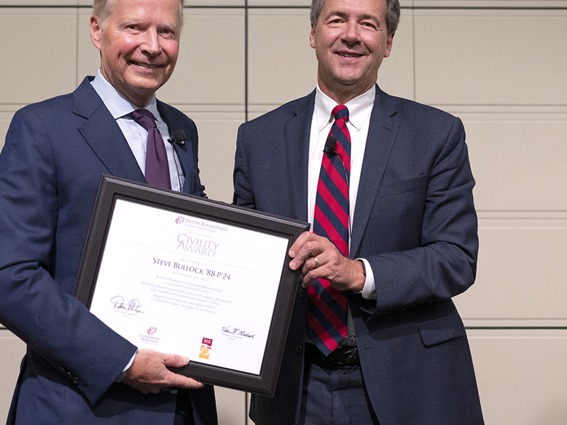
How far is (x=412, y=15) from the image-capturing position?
342cm

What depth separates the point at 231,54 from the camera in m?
3.29

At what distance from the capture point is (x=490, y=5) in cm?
348

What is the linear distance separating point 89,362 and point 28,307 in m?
0.18

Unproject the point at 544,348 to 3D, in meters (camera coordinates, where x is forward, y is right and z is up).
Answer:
(3.43, 1.34, -0.70)

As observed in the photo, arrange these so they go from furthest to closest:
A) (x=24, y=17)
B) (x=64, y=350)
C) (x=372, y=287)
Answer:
(x=24, y=17)
(x=372, y=287)
(x=64, y=350)

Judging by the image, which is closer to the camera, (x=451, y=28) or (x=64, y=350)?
(x=64, y=350)

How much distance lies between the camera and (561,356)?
3.45 meters

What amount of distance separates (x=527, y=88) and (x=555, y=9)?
1.52 ft

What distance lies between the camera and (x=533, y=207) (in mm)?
3458

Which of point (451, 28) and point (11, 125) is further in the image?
point (451, 28)

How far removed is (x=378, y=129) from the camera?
188 cm

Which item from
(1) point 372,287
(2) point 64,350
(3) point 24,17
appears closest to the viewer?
(2) point 64,350

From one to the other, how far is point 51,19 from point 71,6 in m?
0.12

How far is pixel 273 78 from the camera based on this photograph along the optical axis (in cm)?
331

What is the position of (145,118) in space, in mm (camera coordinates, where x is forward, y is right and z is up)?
(1639, -368, 250)

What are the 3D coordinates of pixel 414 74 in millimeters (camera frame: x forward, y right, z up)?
(3406, 683, 733)

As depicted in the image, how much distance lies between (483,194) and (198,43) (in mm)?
1703

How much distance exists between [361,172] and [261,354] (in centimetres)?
61

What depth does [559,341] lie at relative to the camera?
11.3ft

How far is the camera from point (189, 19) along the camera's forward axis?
10.7 feet

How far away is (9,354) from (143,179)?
2.05 meters

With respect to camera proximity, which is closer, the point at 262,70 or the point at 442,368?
the point at 442,368
